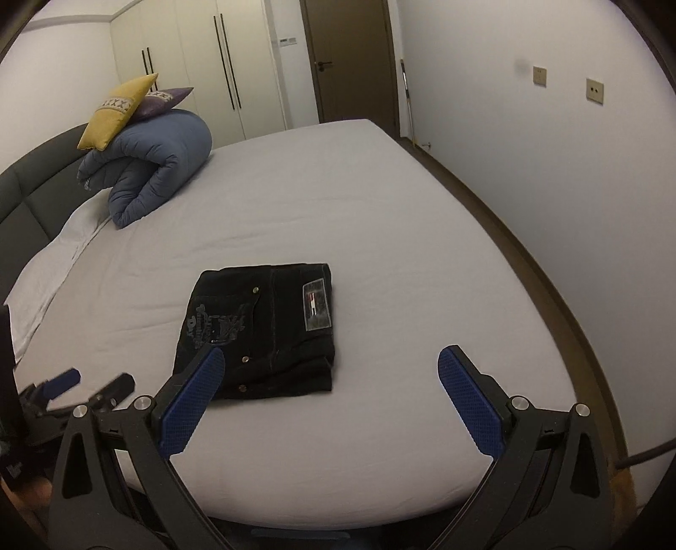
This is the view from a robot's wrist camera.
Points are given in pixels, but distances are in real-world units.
[INFO] straight-line distance the spot at pixel column 169, row 337 to the spot at pixel column 157, row 322: 3 inches
[INFO] the spot at pixel column 157, row 322 z distance from camera: 18 inches
[INFO] lens-to-spot at pixel column 169, row 337 distance: 16 inches
